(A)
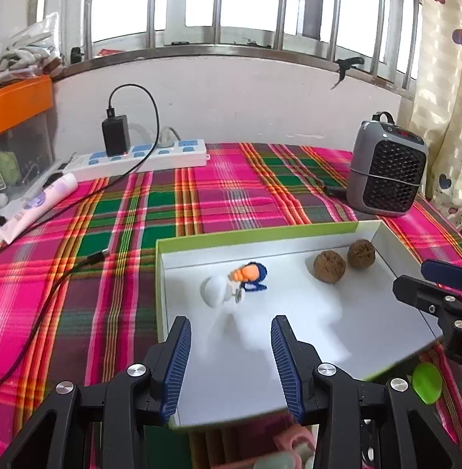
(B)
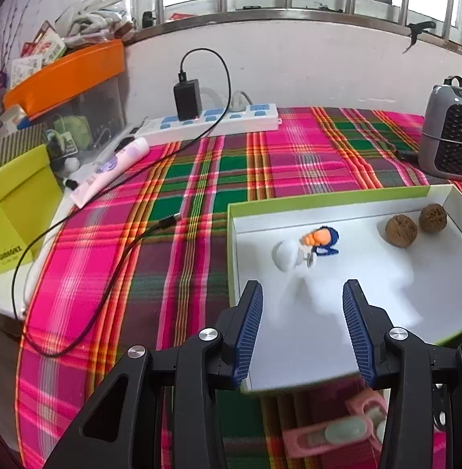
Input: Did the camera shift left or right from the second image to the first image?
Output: Right.
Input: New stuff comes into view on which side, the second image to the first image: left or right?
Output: Right.
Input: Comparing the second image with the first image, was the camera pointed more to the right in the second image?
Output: No.
